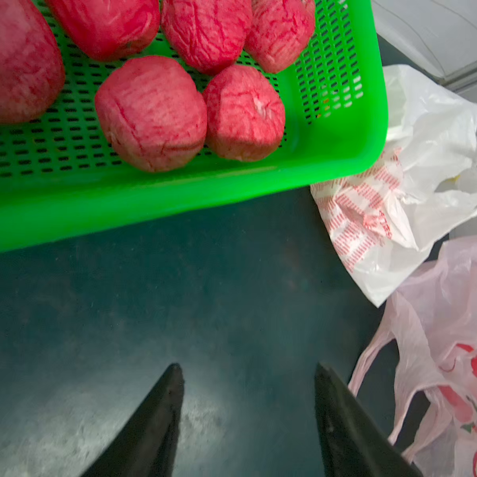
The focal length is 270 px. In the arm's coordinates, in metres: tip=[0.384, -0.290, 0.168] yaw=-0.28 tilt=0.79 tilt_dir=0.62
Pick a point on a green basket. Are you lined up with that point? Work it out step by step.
Green basket: pixel (121, 214)
Spot straight below the gripper: (153, 316)
Offset right in the picture: about -0.038 m
Offset up in the picture: about 0.063 m
Picture right, in the arm's axes = (cos(yaw), sin(yaw)) = (cos(-0.28), sin(-0.28)) = (0.961, -0.276)
Picture up, in the arm's axes = (-sin(yaw), cos(yaw)) = (0.276, 0.961)
Move = offset right * picture right + offset up * picture up = -0.038 * (0.961, -0.276) + 0.063 * (0.276, 0.961) = (-0.019, 0.071) m
Goal = tip + move = (0.384, -0.290) + (-0.019, 0.071) = (0.365, -0.219) m
Distance to move = sqrt((-0.019)^2 + 0.071^2) = 0.073 m
Lined up (within 0.02 m)? 0.073 >= 0.02, so no
